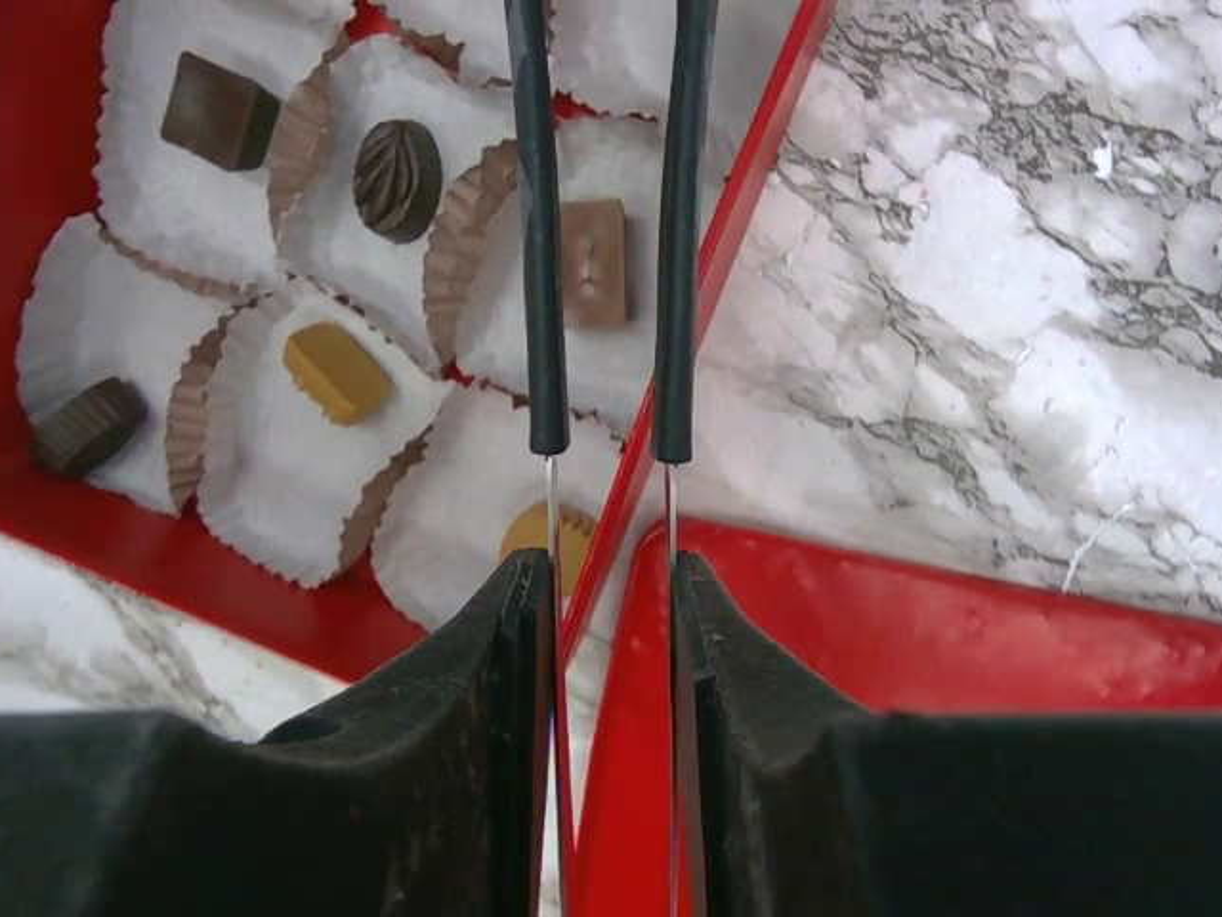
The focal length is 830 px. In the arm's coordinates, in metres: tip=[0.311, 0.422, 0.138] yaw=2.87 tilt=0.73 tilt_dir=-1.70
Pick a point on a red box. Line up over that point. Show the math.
Red box: pixel (12, 186)
Spot straight below the gripper: (677, 468)
Error right in the image: about -0.183 m
Error up in the image: about 0.086 m
Image right, in the arm's axes = (cos(yaw), sin(yaw)) = (cos(2.87), sin(2.87)) = (-0.963, 0.268)
Image up, in the arm's axes = (-sin(yaw), cos(yaw)) = (-0.268, -0.963)
Move = error right * image right + error up * image up = -0.183 * (-0.963, 0.268) + 0.086 * (-0.268, -0.963) = (0.153, -0.132) m
Goal = tip + move = (0.311, 0.422) + (0.153, -0.132) = (0.464, 0.290) m
Distance to move = sqrt(0.153^2 + (-0.132)^2) = 0.202 m
Lined up before moving (within 0.02 m)? 0.202 >= 0.02, so no
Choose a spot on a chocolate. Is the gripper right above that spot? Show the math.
Chocolate: pixel (220, 115)
Spot straight below the gripper: (677, 468)
Error right in the image: about -0.130 m
Error up in the image: about 0.107 m
Image right, in the arm's axes = (cos(yaw), sin(yaw)) = (cos(2.87), sin(2.87)) = (-0.963, 0.268)
Image up, in the arm's axes = (-sin(yaw), cos(yaw)) = (-0.268, -0.963)
Move = error right * image right + error up * image up = -0.130 * (-0.963, 0.268) + 0.107 * (-0.268, -0.963) = (0.097, -0.138) m
Goal = tip + move = (0.311, 0.422) + (0.097, -0.138) = (0.408, 0.284) m
Distance to move = sqrt(0.097^2 + (-0.138)^2) = 0.169 m
Lined up (within 0.02 m)? 0.169 >= 0.02, so no
